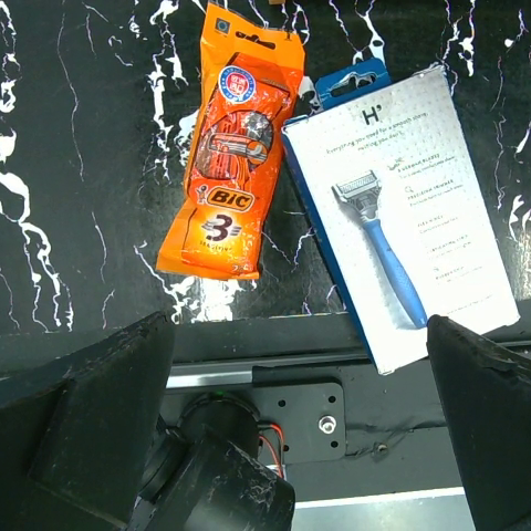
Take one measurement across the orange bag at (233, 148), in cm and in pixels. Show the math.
Actual size ≈ 17.7 cm
Edge pixels: (208, 277), (257, 27)
Size in the image = √((257 − 208)² + (277 − 27)²) = 255 px
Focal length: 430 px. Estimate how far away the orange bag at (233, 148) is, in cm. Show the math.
Distance = focal length × actual size ÷ size in the image = 430 × 17.7 ÷ 255 = 29.8 cm
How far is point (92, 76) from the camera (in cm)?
30.3
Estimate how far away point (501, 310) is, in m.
0.312
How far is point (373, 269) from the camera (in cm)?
30.0
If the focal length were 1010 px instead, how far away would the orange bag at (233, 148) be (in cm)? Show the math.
Distance = focal length × actual size ÷ size in the image = 1010 × 17.7 ÷ 255 = 70.1 cm
